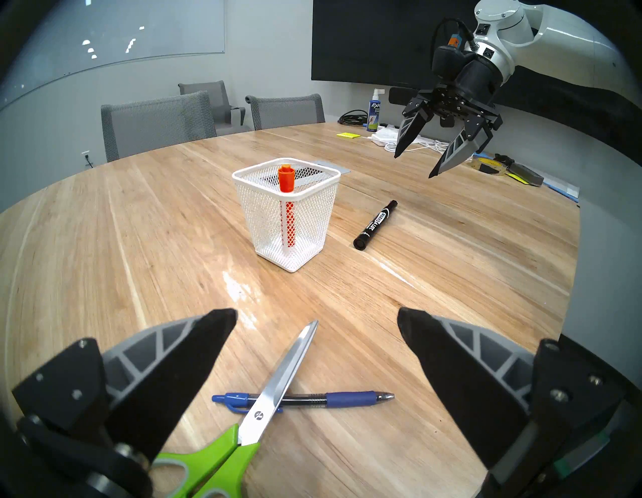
Question: Depth to point x=255, y=78, please.
Answer: 192.8 cm

Question: Depth estimate for the orange-capped marker at x=286, y=179, please.
Answer: 25.9 cm

Question: Estimate how far from the lens point x=150, y=57 is.
Answer: 169.9 cm

Question: closer to camera: point x=419, y=195 or the scissors at x=274, y=386?
Answer: The scissors at x=274, y=386

Question: How much greater is the camera distance to point x=465, y=47 than to the green scissor handles at x=208, y=462?
Answer: 14.3 cm

Question: In three-dimensional space, how far apart are the orange-capped marker at x=286, y=179 and the green scissor handles at x=208, y=462?
Answer: 25.0 cm

Question: What distance is the pen at x=312, y=398 from the camera at?
Answer: 17.6 cm

